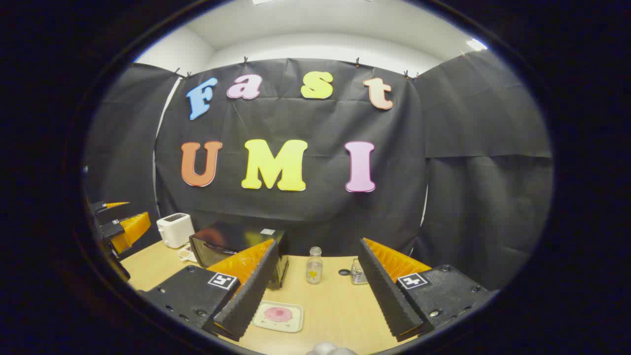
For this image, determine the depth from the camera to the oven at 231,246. Around 41.6 centimeters
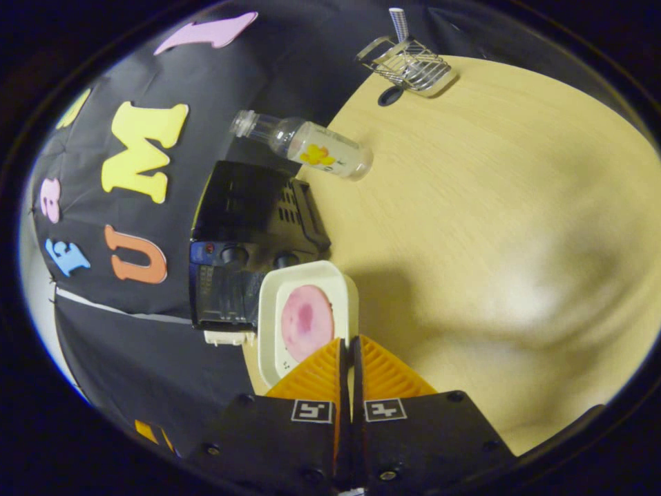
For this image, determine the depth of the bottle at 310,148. Around 21.9 centimeters
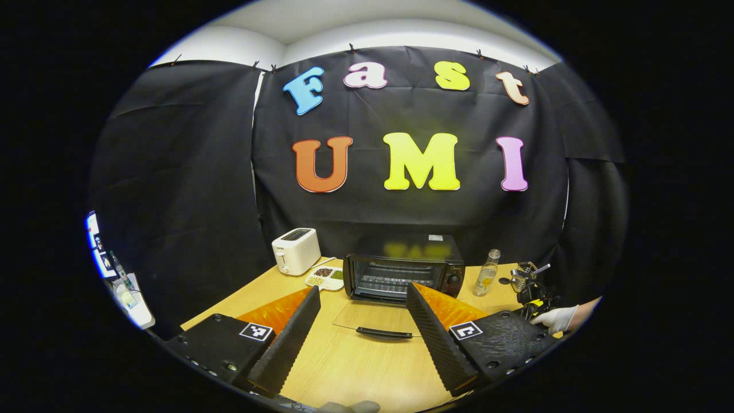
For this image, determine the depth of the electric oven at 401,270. Around 59.2 centimeters
